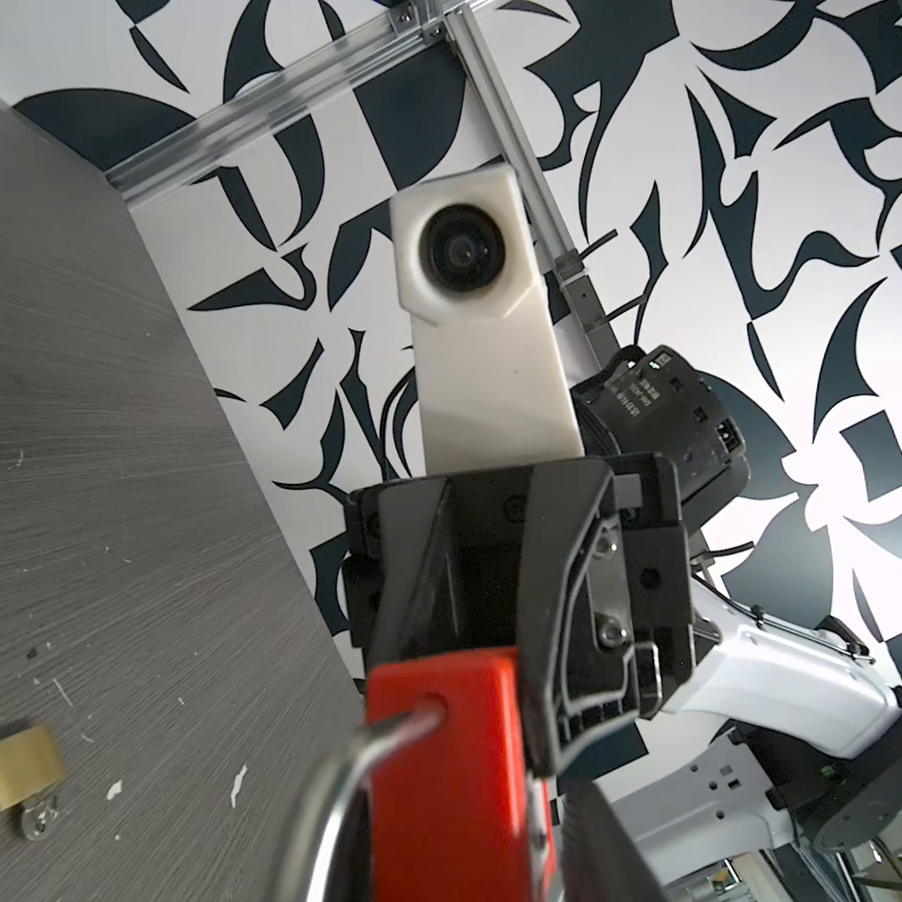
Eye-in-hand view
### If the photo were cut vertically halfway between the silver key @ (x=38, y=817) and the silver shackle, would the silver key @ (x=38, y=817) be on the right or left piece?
left

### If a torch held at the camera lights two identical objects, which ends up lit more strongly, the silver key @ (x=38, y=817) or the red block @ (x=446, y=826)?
the red block

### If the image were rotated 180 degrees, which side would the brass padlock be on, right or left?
right

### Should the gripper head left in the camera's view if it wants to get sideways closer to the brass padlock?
yes

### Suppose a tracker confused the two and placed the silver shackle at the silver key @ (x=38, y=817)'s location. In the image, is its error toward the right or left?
left

